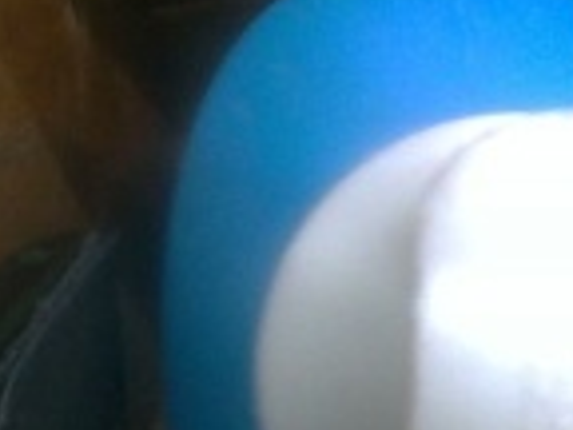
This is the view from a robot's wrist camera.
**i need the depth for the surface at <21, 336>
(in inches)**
2.9 in

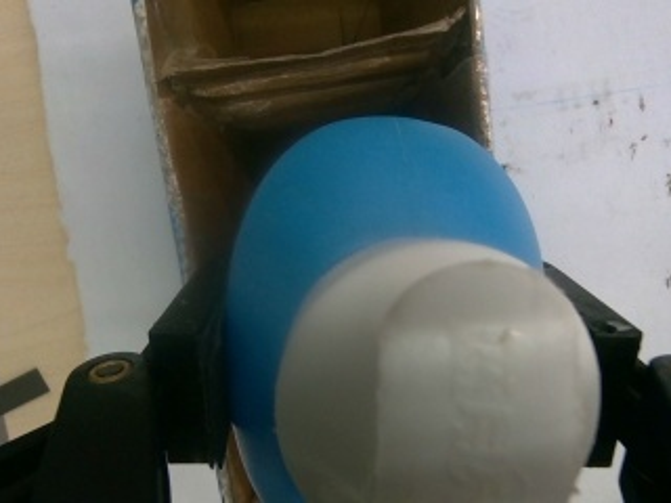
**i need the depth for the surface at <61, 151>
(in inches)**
12.2 in

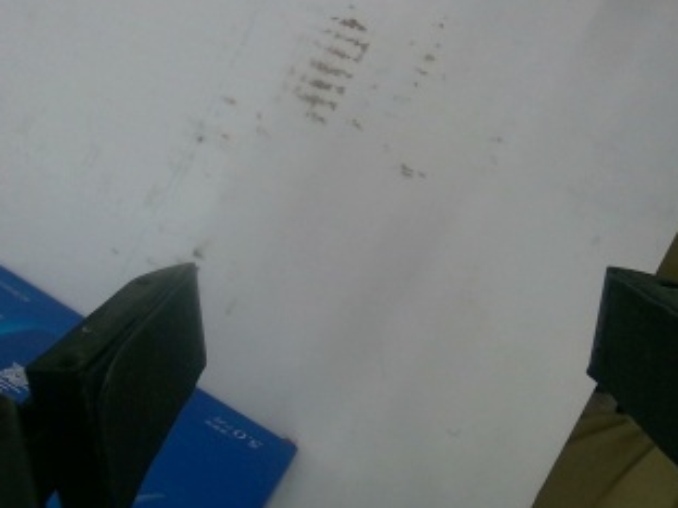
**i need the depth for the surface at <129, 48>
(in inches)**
12.7 in

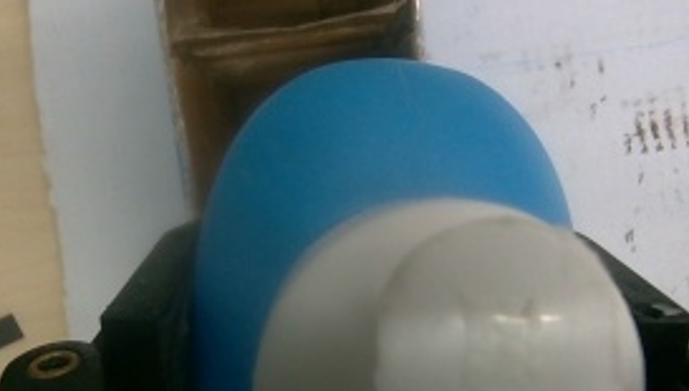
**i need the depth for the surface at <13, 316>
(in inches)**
15.7 in

